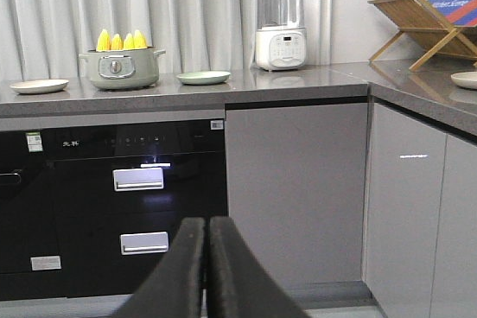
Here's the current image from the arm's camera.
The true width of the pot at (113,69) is 0.4 feet.
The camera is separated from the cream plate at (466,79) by 3.6 feet.
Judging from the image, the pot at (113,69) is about 0.8 feet long.
